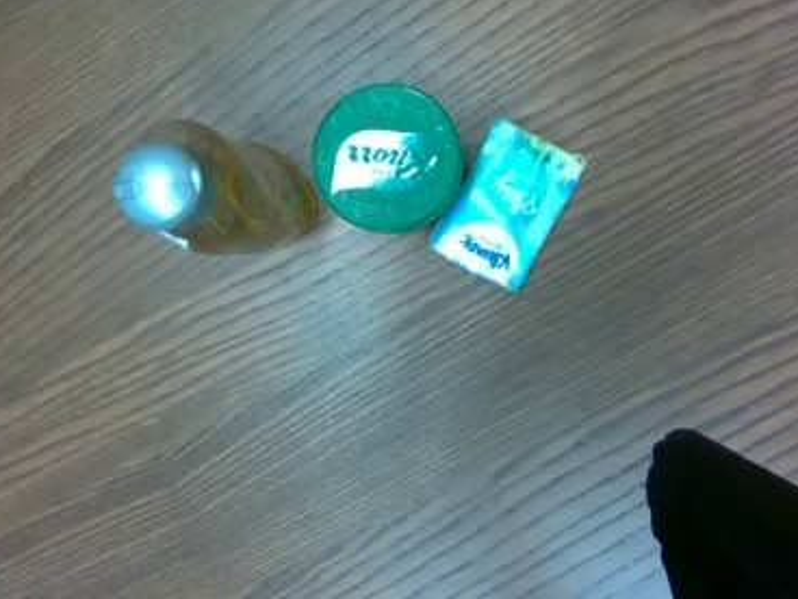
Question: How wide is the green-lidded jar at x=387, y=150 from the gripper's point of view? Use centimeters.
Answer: 6.4 centimeters

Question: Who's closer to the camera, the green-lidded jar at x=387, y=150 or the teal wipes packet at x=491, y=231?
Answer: the green-lidded jar

